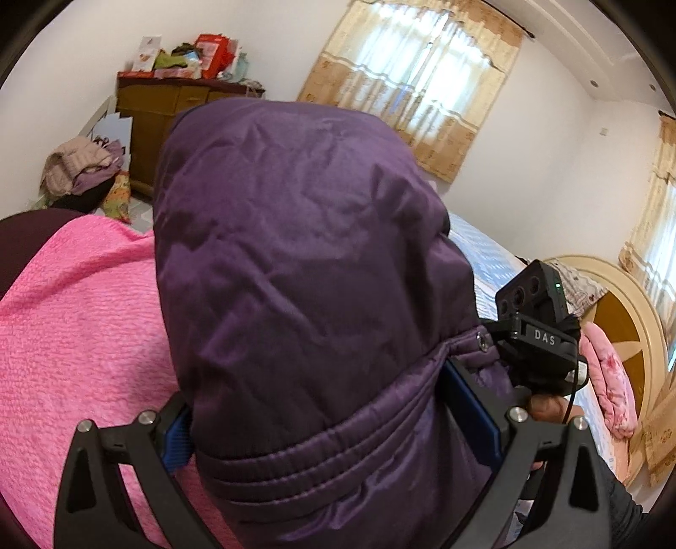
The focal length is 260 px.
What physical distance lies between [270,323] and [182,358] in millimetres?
34

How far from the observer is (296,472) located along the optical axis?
66mm

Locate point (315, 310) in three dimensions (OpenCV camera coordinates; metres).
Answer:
(-0.004, 0.006, 0.072)

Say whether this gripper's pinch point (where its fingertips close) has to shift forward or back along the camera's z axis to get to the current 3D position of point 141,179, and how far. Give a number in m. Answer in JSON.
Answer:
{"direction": "forward", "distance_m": 1.001}

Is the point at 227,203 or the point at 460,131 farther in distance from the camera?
the point at 460,131

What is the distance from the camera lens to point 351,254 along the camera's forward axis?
0.077 meters

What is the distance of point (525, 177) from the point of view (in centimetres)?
163.0

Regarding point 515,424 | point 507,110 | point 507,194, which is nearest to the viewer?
point 515,424

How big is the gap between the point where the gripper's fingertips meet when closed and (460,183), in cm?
219.8

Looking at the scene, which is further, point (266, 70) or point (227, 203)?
point (266, 70)

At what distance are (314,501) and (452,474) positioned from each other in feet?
0.204

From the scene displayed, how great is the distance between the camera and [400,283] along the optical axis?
0.087 meters

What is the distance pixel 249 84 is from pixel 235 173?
6.870 feet

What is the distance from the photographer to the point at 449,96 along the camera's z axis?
140.2 cm

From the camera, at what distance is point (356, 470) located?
0.073 m

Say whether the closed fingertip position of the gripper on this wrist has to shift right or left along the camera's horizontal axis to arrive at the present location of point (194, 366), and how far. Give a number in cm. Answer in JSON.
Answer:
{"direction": "left", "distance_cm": 4.0}

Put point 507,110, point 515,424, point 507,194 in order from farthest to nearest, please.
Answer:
point 507,194 > point 507,110 > point 515,424

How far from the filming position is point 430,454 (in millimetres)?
88

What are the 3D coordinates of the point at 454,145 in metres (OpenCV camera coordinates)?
(0.967, -1.115, 1.616)

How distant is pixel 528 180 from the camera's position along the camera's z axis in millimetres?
1635

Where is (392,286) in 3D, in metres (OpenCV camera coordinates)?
(0.021, -0.001, 0.084)

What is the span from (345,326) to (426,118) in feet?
6.846

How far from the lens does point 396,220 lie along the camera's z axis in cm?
8.7

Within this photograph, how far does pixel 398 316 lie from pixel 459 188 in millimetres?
2217

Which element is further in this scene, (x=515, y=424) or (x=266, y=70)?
(x=266, y=70)

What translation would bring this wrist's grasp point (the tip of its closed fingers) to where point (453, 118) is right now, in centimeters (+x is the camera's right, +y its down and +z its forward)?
(94.5, -133.0, 136.7)

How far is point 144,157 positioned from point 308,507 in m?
1.630
